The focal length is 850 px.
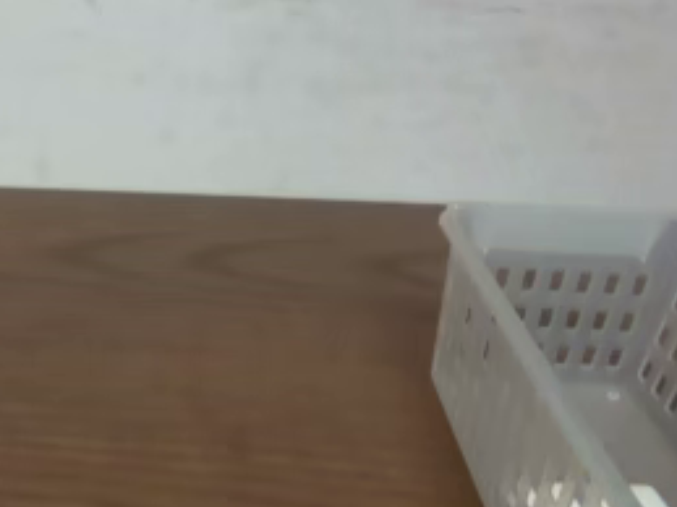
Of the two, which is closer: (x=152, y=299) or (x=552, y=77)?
(x=152, y=299)

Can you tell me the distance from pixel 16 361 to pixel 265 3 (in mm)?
286

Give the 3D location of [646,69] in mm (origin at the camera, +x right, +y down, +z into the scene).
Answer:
(198, -120, 631)

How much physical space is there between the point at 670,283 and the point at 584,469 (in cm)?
19.1

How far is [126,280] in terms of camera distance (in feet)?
1.607

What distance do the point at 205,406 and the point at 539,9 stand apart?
0.356 metres

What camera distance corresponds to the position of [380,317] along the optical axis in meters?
0.497

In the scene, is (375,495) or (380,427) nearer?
(375,495)

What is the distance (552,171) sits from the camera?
65.3 centimetres

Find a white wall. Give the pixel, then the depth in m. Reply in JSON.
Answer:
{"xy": [145, 6], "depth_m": 0.542}

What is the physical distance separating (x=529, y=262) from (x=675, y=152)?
28.8 cm

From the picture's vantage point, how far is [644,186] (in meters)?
0.672

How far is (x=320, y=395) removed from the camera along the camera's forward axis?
0.419 meters

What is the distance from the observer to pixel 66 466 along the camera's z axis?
34.0 centimetres

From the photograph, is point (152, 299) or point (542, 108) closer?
point (152, 299)

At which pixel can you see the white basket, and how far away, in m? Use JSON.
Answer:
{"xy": [537, 450], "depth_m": 0.308}

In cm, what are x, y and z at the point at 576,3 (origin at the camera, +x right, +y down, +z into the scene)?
(14.6, -15.8, 59.9)

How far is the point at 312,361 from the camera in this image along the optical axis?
444 mm

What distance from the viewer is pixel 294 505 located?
0.346 meters
